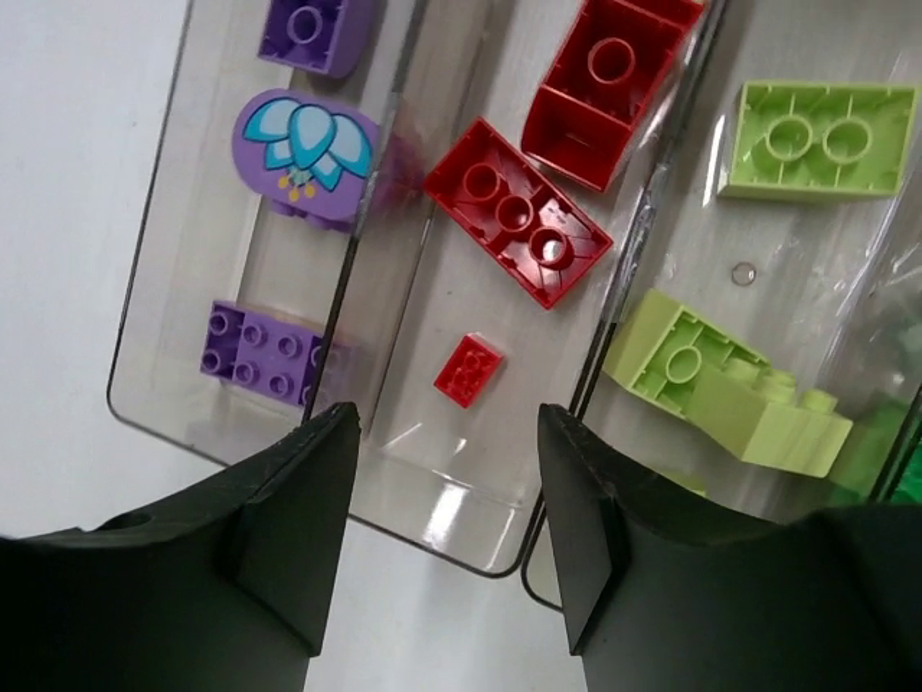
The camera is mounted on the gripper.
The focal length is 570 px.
how far till the fingertips are even with the green brick located at (814, 143)

Roughly 0.075m

Need to know: does aligning with the green brick located at (814, 143) require a leftward move of the jaws? (Y/N)

N

